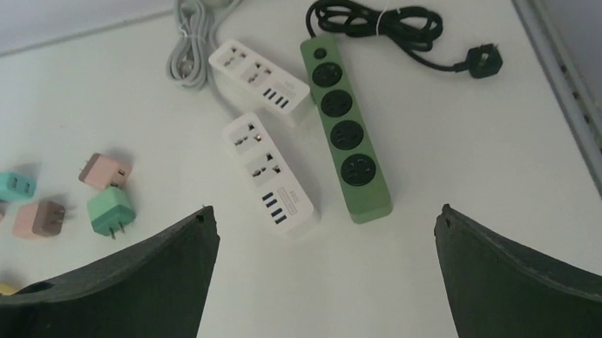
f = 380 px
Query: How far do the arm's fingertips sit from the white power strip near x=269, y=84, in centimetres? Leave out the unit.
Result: 34.8
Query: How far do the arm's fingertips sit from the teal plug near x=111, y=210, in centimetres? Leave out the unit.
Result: 38.6
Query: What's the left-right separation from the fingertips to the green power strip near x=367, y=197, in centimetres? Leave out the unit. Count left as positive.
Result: -3.9
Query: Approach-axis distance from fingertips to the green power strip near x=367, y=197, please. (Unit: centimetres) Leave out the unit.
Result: 14.0
